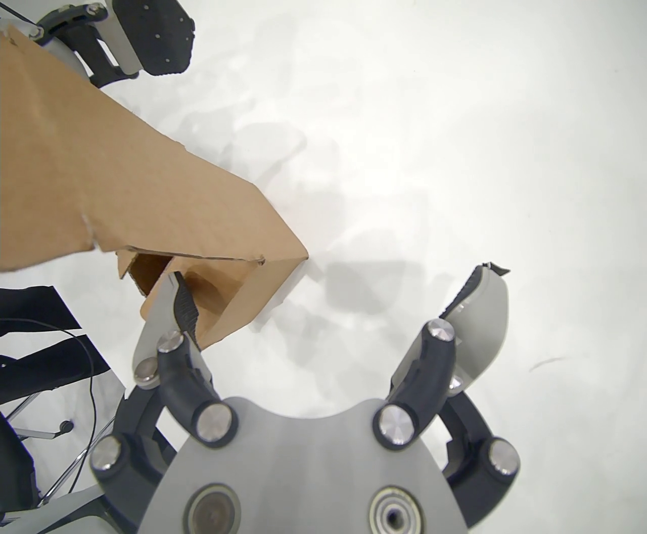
Operator: Which is farther away in this picture, pixel [185, 81] or pixel [536, 143]?
Robot: Pixel [185, 81]
Operator: Guess how far pixel [455, 190] is from the lens. Measure in meters.
Robot: 0.163m
Operator: What's the depth to pixel [304, 292], in meters?
Robot: 0.201m
Operator: i need the depth for pixel [489, 379]
Measure in meters.
Robot: 0.159m
